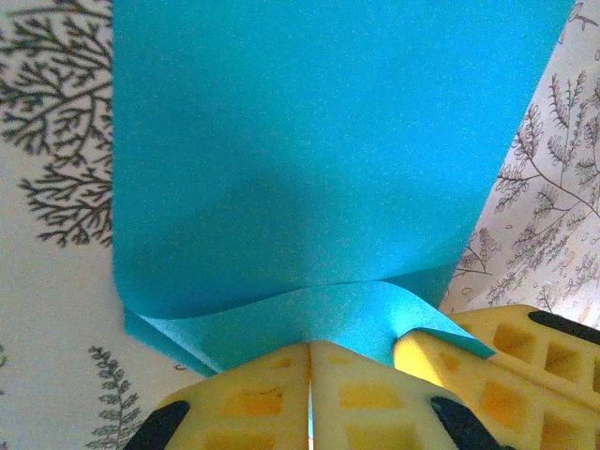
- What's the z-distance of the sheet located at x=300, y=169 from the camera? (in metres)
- 0.071 metres
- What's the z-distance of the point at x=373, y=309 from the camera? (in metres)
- 0.102 metres
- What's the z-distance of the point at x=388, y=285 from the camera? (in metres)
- 0.101 metres
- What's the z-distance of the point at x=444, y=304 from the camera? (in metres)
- 0.127 metres
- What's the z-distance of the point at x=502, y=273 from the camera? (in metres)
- 0.143 metres
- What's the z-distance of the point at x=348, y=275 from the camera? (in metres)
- 0.091 metres
